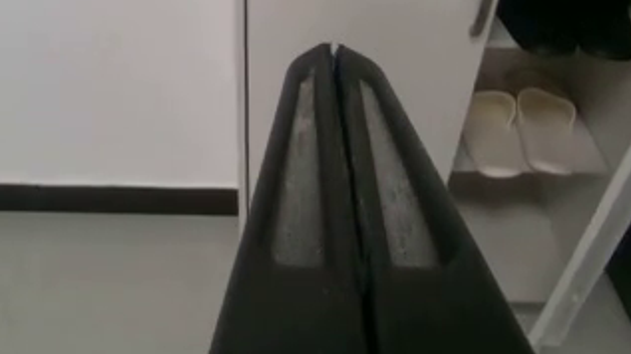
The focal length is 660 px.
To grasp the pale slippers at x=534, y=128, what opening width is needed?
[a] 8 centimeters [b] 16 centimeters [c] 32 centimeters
[a] 8 centimeters

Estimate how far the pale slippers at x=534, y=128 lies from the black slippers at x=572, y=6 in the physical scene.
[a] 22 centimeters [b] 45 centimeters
[a] 22 centimeters

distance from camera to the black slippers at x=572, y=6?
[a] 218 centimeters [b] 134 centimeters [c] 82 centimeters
[c] 82 centimeters

